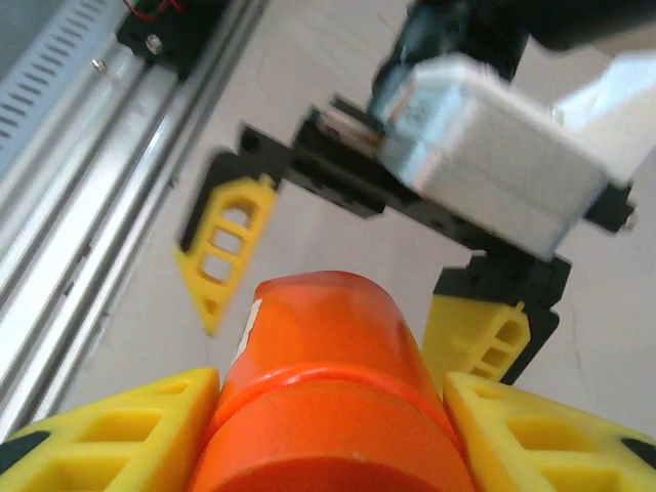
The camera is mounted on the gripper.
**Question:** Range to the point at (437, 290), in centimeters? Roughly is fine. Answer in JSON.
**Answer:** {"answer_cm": 20}

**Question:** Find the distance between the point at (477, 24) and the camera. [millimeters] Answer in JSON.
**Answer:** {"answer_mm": 145}

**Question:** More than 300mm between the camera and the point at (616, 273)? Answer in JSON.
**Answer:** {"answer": true}

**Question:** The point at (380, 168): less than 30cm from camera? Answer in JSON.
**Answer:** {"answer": true}

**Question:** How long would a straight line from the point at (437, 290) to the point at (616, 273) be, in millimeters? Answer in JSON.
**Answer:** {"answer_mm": 367}

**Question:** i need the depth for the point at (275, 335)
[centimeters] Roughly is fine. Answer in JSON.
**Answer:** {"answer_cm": 9}

